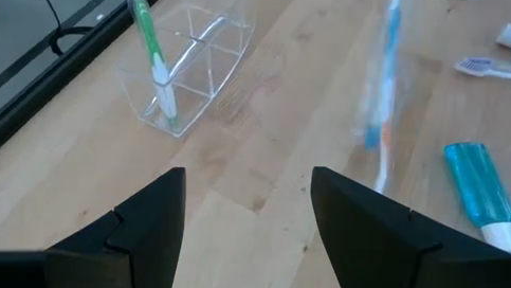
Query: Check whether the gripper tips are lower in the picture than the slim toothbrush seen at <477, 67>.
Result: Yes
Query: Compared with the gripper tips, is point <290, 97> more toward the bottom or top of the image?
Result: Top
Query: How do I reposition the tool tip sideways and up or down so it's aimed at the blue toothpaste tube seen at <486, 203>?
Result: Right: 19.7 cm, down: 9.4 cm
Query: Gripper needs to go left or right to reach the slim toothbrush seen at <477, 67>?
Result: Right
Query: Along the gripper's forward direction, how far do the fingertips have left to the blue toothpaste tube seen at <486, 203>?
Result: 12.6 cm
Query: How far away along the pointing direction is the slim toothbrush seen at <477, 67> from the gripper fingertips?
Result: 25.8 cm
